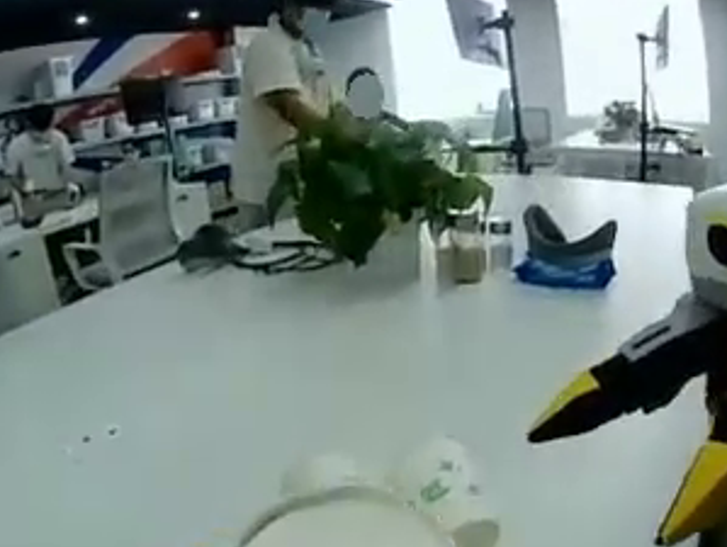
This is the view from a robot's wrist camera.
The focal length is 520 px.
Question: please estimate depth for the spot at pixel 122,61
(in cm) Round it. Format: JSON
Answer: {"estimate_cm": 509}

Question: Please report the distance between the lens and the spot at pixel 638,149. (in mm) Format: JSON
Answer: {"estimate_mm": 3169}

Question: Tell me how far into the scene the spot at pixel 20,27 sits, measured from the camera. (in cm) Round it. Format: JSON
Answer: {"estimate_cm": 393}

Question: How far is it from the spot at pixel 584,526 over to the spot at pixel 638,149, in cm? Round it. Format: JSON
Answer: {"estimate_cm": 349}

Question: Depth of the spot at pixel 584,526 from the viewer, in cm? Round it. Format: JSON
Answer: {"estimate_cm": 35}

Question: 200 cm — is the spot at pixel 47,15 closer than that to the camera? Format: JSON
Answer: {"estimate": false}

